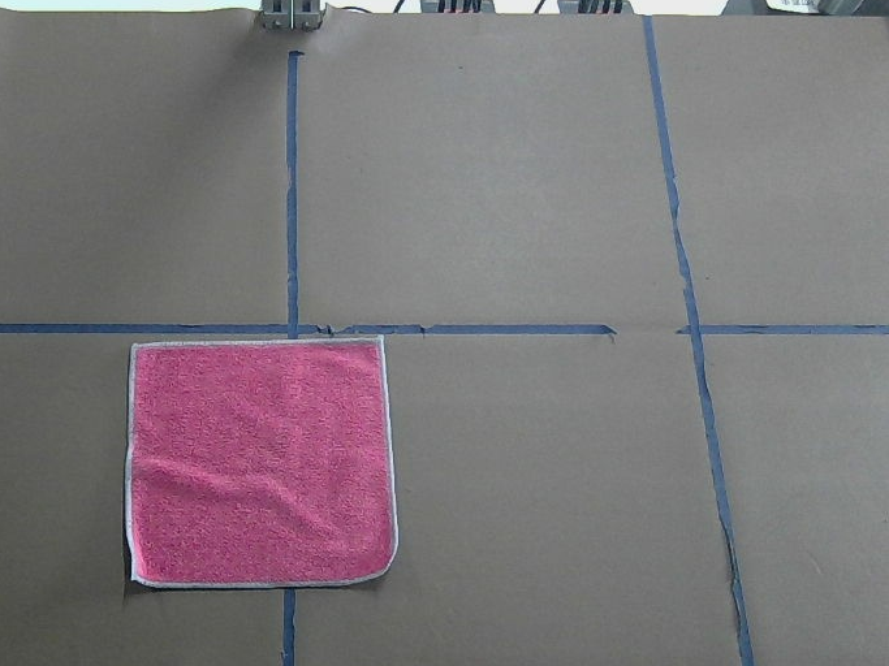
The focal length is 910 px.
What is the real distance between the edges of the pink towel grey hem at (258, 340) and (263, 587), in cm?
24.0
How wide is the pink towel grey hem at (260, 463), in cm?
24.7
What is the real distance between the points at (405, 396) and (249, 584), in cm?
23.4
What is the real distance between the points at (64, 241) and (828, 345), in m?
0.77
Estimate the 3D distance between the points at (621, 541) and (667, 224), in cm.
34.8
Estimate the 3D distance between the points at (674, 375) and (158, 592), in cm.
53.4
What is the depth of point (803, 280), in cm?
92.4
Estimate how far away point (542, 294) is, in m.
0.91
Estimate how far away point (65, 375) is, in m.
0.88
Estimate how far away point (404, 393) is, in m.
0.88
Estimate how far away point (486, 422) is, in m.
0.86
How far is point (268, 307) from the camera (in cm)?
90.2
